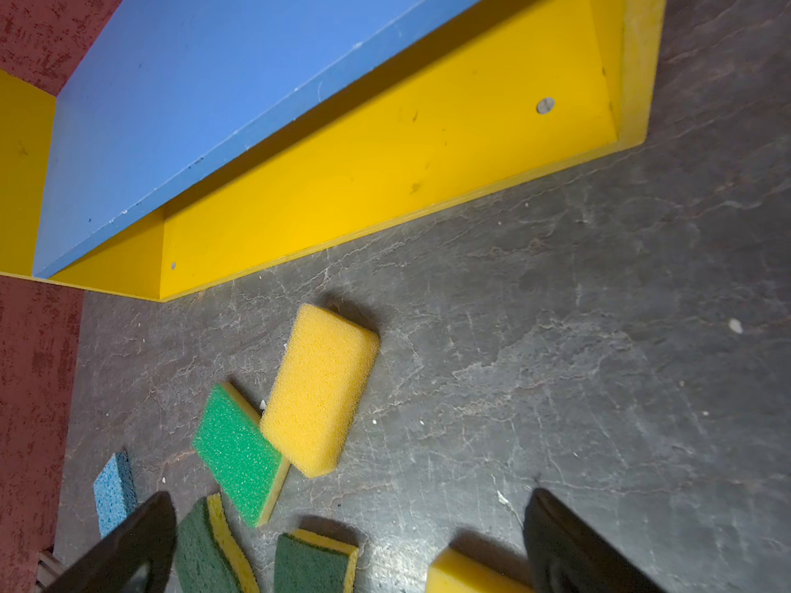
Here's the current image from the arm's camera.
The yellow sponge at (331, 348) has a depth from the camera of 10.7 in.
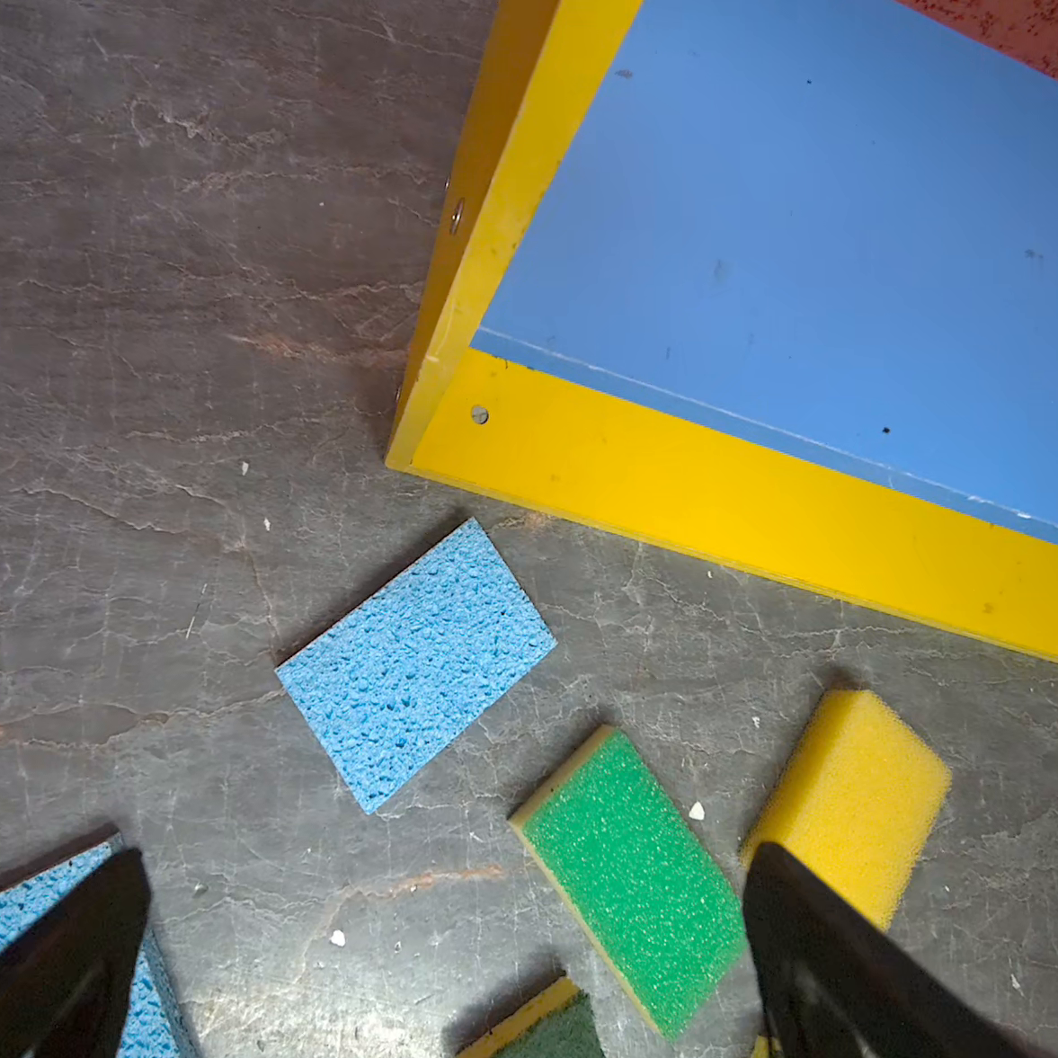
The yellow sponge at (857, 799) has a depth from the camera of 12.4 in.
